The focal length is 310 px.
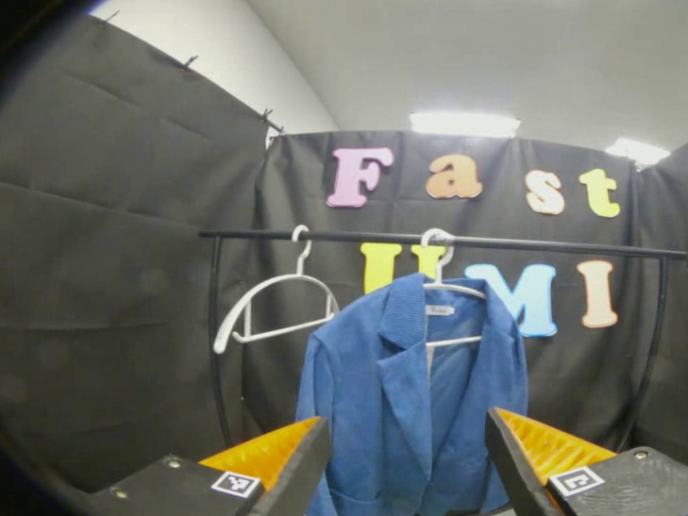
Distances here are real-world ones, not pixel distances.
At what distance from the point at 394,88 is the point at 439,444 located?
336.0 cm

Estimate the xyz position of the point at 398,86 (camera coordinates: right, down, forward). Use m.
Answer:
(0.469, -2.059, 2.662)

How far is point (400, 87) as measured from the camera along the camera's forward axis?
104.94 inches

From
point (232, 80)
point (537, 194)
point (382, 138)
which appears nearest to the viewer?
point (537, 194)

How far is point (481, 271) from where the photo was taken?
3.565 feet

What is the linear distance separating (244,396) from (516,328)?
115.2cm

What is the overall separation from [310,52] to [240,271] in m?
2.539

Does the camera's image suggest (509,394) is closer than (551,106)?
Yes

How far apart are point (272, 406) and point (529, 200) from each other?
149.8 centimetres

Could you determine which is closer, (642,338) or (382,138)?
(642,338)

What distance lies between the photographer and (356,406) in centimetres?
40.1

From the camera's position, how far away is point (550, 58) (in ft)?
5.059

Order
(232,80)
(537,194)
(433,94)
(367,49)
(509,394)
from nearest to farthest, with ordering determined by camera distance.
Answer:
(509,394), (537,194), (232,80), (367,49), (433,94)

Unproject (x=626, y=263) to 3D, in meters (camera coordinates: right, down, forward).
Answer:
(1.197, 0.019, 0.872)

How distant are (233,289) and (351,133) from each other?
102.7 cm

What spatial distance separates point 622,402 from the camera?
715 mm

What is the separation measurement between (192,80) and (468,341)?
1559 millimetres

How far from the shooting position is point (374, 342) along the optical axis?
40.9 centimetres

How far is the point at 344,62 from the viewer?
7.927 feet

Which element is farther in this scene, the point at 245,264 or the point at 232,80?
the point at 232,80

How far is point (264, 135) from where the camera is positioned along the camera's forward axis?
1.544 metres

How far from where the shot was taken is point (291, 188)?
1405 millimetres

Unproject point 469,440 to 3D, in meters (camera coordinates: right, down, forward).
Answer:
(0.231, 0.422, 0.465)
